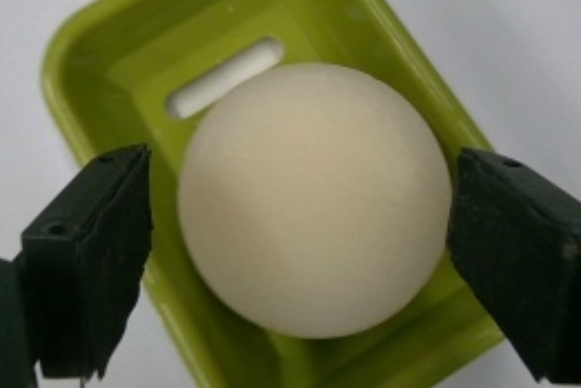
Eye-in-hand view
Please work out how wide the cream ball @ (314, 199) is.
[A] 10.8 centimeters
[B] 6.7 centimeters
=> B
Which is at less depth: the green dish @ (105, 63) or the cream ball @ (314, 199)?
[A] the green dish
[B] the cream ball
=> B
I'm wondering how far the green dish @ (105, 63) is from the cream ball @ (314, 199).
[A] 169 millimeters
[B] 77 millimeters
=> B
